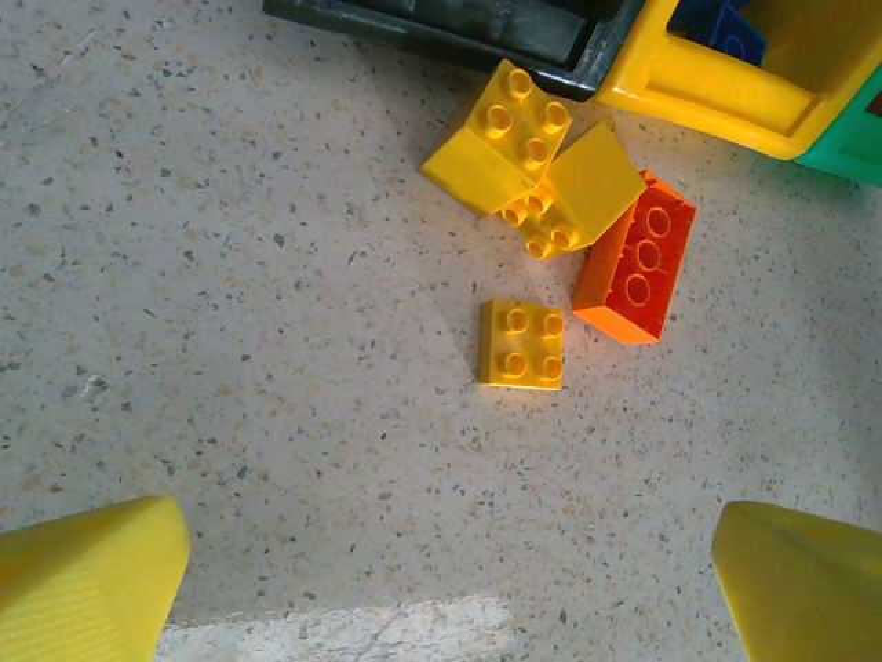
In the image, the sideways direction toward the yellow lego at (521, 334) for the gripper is right.
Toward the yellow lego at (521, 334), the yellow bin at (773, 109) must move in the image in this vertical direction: down.
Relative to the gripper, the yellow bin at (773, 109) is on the right.
